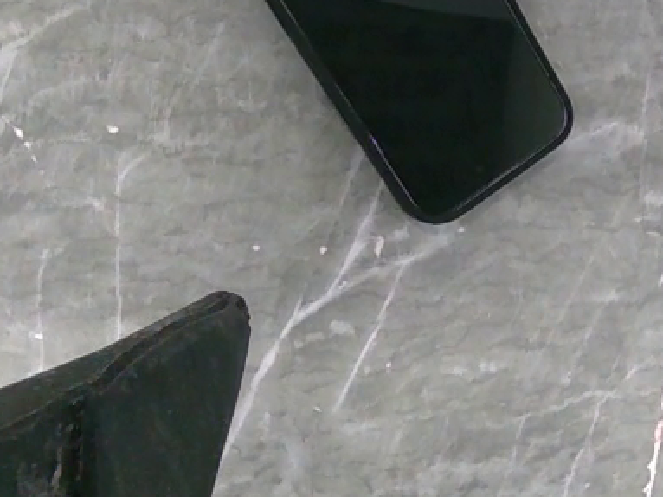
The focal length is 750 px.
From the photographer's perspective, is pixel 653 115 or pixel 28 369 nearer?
pixel 28 369

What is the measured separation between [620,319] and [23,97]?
230mm

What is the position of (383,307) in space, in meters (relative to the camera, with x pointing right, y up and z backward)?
(0.020, -0.022, -0.279)

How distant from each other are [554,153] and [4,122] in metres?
0.19

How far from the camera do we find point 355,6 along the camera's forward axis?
0.835ft

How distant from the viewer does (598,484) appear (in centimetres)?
30.2

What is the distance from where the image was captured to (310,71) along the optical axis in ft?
0.87

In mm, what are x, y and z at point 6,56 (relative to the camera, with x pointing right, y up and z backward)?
(-98, 60, -252)

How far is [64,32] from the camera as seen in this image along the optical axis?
0.831 feet

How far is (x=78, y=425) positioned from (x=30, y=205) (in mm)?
175

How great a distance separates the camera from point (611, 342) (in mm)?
296

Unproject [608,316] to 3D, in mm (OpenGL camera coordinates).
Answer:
(114, -28, -294)

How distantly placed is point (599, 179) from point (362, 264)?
0.334 ft

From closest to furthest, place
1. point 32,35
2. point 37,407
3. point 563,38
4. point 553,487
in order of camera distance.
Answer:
1. point 37,407
2. point 32,35
3. point 563,38
4. point 553,487

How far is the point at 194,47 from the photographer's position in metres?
0.26

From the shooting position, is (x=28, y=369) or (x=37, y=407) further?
(x=28, y=369)

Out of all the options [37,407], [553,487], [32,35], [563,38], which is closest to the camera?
[37,407]

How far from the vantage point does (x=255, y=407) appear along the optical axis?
0.905ft

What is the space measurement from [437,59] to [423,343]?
4.14 inches

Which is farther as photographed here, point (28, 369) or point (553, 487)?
point (553, 487)

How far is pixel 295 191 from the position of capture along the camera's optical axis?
0.27m

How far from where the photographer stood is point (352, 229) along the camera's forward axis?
10.79 inches
